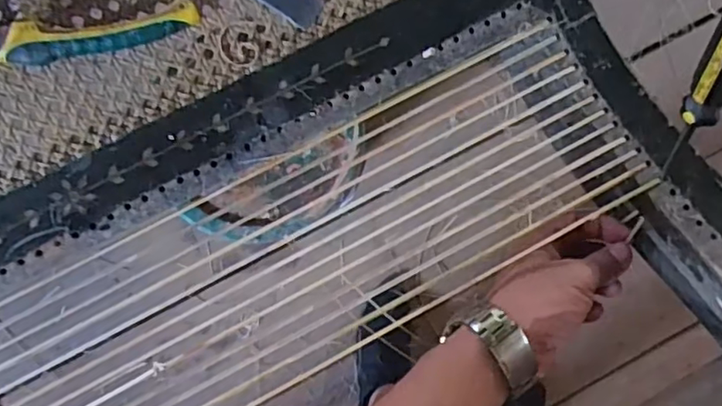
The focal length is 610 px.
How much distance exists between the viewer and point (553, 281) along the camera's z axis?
0.385m

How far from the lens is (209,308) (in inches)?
16.40

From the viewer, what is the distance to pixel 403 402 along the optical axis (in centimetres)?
34.9

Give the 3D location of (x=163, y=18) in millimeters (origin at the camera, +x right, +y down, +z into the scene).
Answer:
(-123, -116, 393)

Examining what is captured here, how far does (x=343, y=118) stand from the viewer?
42.6cm

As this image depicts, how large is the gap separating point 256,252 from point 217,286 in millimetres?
34

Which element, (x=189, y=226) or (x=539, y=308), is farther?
(x=189, y=226)

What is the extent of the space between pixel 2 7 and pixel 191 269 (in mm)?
200

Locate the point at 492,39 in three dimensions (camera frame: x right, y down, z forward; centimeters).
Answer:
(9.4, -11.6, 42.9)

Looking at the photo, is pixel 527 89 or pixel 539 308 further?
pixel 527 89

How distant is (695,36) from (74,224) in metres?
1.196

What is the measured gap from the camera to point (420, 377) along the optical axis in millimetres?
356

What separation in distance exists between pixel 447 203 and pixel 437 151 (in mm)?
37

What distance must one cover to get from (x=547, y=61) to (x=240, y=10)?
0.714 ft

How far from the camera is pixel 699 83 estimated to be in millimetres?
299

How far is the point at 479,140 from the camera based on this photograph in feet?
1.409

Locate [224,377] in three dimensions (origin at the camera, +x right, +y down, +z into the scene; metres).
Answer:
(-0.086, 0.112, 0.397)

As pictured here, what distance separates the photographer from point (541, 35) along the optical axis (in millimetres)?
432

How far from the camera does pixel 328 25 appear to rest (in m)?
0.418

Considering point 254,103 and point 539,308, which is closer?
point 539,308

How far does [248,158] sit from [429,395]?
0.651 ft
